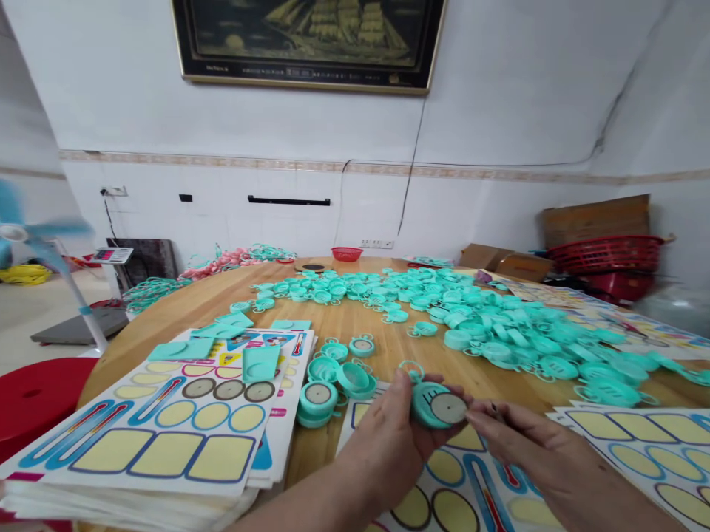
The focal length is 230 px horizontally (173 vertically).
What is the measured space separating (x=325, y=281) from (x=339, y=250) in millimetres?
451

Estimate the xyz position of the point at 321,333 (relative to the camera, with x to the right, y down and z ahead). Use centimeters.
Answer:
(-7.2, 19.0, 47.6)

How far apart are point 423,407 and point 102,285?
101.52 inches

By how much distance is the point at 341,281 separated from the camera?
2.358 ft

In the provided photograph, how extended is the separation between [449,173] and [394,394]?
179.1 cm

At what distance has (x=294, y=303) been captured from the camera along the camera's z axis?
24.19 inches

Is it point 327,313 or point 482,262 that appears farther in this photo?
point 482,262

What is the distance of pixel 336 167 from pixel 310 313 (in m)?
1.381

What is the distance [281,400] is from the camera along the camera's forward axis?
0.270 m

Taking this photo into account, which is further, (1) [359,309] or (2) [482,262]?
(2) [482,262]

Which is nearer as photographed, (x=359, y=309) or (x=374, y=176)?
(x=359, y=309)

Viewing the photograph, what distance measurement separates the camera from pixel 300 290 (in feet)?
2.155

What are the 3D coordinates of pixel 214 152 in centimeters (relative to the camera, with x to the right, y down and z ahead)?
(-85.9, -91.8, 137.6)

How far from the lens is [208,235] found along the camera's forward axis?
5.032 feet

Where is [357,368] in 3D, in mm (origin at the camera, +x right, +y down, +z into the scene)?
(3, 202, 339)

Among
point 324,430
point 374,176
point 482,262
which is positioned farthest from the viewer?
point 482,262

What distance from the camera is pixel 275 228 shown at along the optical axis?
1.604 m

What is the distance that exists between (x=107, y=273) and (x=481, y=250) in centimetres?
282.4

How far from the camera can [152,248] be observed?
159.6 cm

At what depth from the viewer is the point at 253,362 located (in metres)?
0.325

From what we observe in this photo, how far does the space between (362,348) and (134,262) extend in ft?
6.873

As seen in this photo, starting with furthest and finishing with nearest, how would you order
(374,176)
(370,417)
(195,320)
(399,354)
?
(374,176) > (195,320) > (399,354) > (370,417)

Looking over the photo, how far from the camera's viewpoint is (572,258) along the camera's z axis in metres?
1.669
